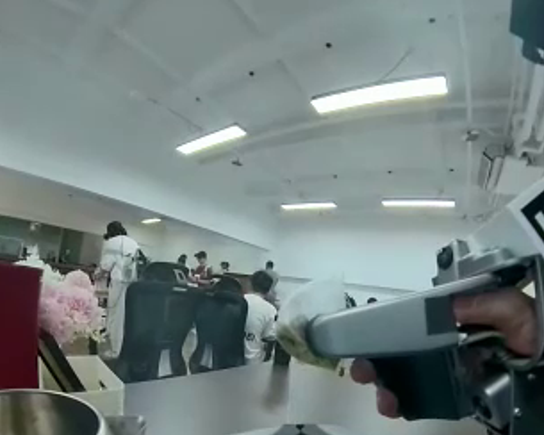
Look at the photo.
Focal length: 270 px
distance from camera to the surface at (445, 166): 4040 mm
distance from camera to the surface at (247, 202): 6642 mm
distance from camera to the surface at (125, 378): 1167 mm
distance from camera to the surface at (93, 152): 4061 mm
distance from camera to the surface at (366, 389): 742 mm
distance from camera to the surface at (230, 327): 1617 mm
